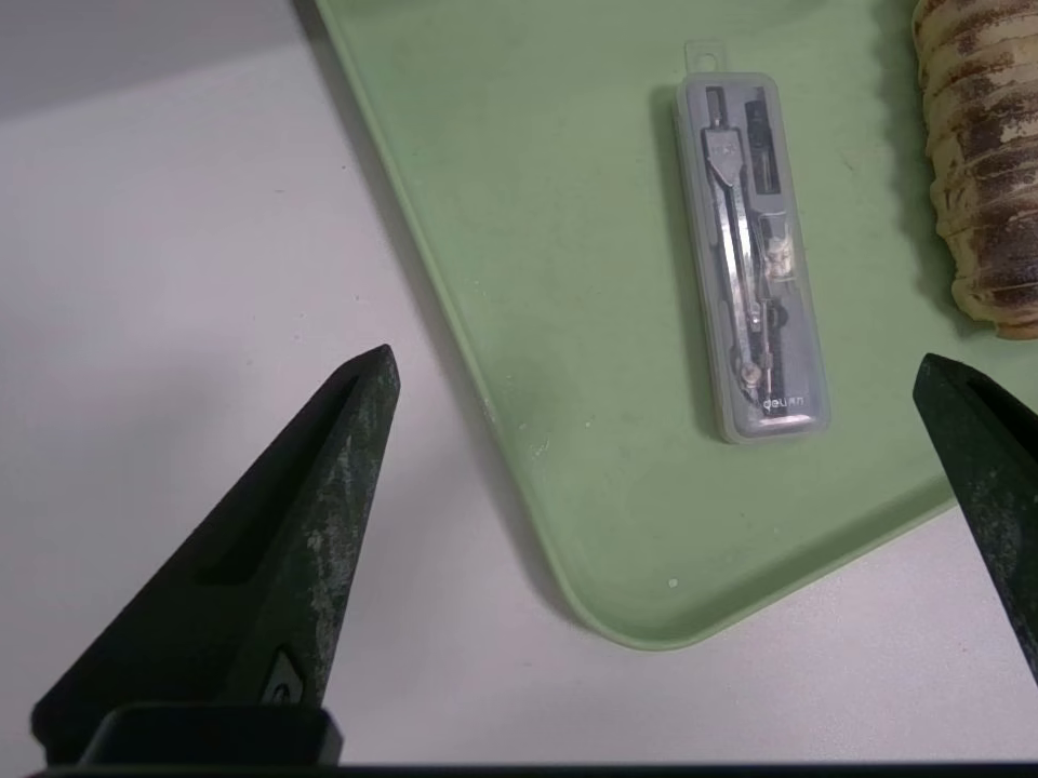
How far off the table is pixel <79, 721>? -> 14.9 cm
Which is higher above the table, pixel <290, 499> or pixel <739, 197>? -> pixel <290, 499>
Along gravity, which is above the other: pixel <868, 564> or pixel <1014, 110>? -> pixel <1014, 110>
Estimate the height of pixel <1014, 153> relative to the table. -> 3.8 cm
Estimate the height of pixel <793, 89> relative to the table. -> 0.0 cm
